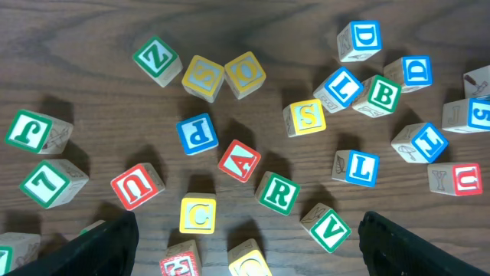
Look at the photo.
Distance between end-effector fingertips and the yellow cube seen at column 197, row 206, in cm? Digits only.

12.8

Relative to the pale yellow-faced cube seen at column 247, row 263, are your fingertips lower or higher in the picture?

higher

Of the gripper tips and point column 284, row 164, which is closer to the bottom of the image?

the gripper tips

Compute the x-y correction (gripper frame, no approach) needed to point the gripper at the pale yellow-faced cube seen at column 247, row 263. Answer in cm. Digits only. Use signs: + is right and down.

(0.1, 12.0)

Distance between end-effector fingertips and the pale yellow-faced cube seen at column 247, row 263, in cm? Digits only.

14.1

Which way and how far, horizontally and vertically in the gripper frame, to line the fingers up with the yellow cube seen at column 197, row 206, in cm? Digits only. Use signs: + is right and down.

(-4.2, 7.5)

